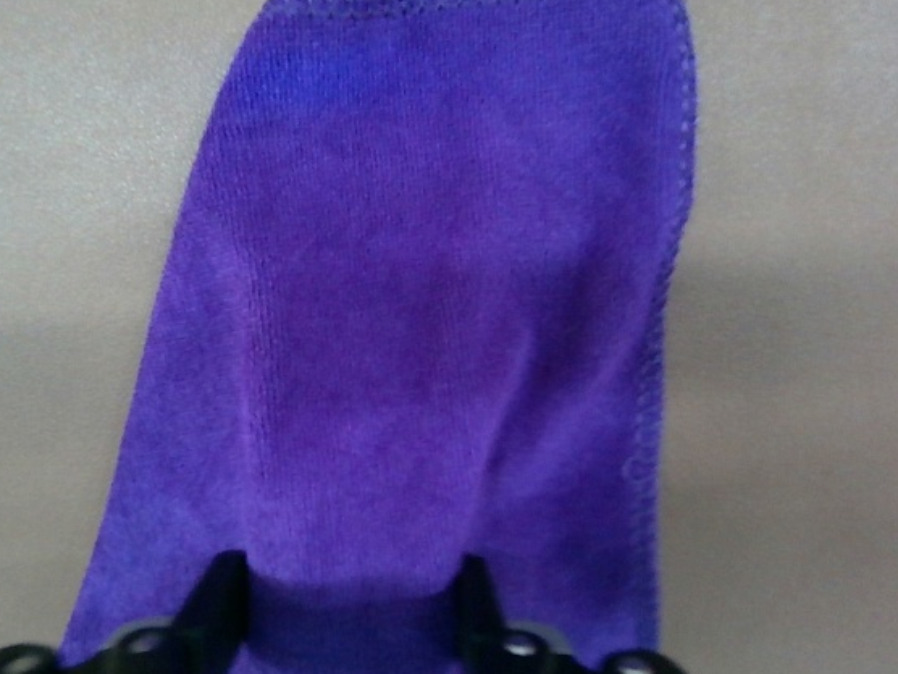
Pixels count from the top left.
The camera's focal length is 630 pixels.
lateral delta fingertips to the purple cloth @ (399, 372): 0.012 m to the right.
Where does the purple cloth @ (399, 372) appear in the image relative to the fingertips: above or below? Above.
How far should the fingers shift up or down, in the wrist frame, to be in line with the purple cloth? 0.060 m up.
